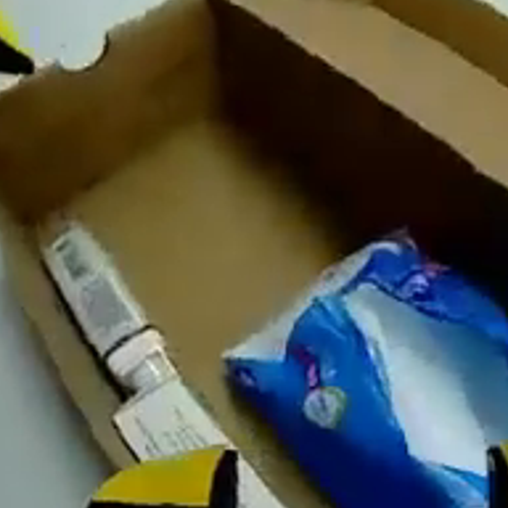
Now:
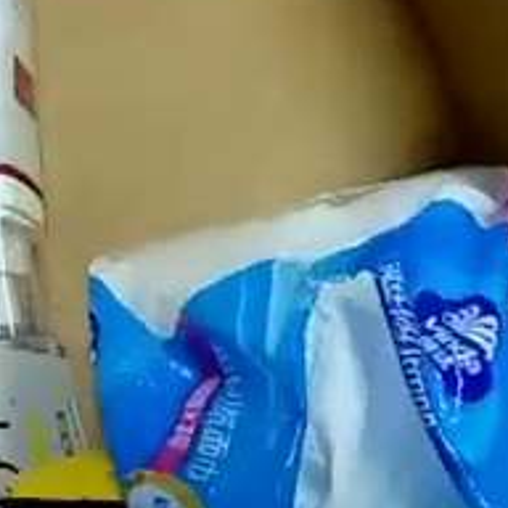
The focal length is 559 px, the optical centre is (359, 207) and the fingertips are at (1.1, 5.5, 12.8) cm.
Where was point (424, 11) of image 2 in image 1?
[316, 177]
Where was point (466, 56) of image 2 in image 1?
[348, 193]
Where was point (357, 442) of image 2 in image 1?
[388, 341]
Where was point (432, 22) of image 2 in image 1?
[323, 183]
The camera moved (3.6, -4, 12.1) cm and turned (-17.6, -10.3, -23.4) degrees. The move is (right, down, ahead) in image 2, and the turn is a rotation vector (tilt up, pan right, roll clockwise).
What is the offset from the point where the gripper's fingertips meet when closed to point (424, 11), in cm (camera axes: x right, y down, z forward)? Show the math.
Match in image 1: (316, 177)
Lens distortion: too large to triangulate
Depth: about 15.0 cm
Right of the camera: about 1.8 cm
Down from the camera: about -5.5 cm
Offset = (right, down, depth) - fingertips = (1.8, -5.5, 15.0) - (1.1, 5.5, 12.8) = (0.7, -11.0, 2.2) cm
Would the fingertips close on that exact spot? no
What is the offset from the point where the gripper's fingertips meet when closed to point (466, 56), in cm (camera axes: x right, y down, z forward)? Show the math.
Match in image 1: (348, 193)
Lens distortion: too large to triangulate
Depth: about 13.3 cm
Right of the camera: about 2.7 cm
Down from the camera: about -3.7 cm
Offset = (right, down, depth) - fingertips = (2.7, -3.7, 13.3) - (1.1, 5.5, 12.8) = (1.6, -9.2, 0.5) cm
Would the fingertips close on that exact spot? no
